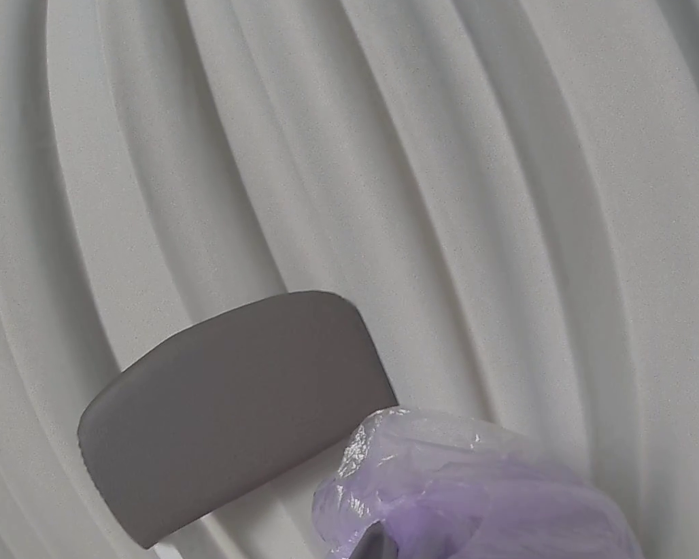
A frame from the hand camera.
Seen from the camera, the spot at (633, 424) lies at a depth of 0.327 m.
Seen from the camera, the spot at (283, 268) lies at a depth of 0.482 m.
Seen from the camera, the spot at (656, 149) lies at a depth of 0.272 m.
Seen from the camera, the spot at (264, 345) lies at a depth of 0.420 m.
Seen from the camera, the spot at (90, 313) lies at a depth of 0.429 m.
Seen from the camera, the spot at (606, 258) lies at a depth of 0.327 m.
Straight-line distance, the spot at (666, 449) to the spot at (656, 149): 0.360 m.
